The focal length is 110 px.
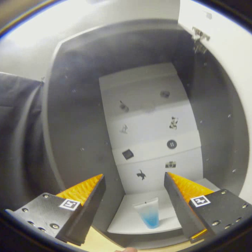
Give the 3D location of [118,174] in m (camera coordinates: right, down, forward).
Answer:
(-0.035, 0.220, 0.419)

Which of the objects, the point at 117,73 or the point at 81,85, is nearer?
the point at 81,85

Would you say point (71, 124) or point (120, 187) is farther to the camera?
point (120, 187)

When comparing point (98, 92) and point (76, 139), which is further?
point (98, 92)

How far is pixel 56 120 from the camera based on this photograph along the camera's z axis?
19.4cm

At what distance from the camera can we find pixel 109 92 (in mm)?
492

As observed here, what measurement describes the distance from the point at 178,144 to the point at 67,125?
0.393 metres

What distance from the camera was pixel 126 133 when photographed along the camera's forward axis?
1.489 ft

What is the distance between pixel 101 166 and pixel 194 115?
0.409 metres

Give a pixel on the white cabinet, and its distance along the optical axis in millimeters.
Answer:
(153,45), 288 millimeters

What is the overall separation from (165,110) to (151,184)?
1.158 ft

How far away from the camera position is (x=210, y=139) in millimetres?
304

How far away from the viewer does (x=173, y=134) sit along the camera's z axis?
42.4cm

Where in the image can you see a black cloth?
[2,140]

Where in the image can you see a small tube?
(148, 213)

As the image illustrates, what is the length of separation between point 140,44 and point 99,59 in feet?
0.496

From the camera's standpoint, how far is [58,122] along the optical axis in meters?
0.200

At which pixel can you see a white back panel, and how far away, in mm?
[149, 133], 440 mm

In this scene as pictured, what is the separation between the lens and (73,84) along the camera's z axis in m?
0.279

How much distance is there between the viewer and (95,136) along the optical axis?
0.343 metres

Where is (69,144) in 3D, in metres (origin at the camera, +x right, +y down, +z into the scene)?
(-0.118, 0.042, 0.217)
